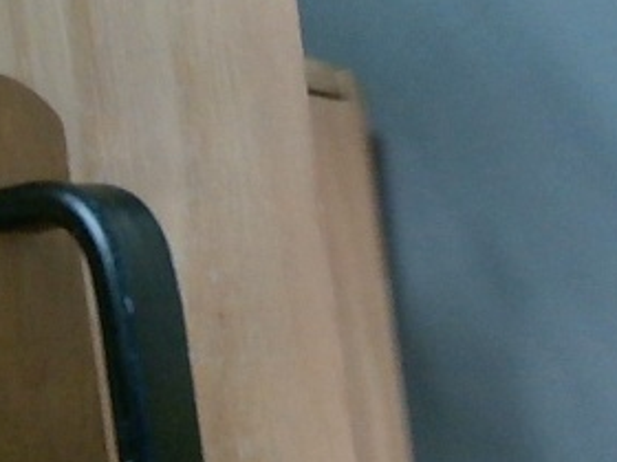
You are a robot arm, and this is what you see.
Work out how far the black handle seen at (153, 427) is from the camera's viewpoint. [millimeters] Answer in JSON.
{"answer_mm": 136}
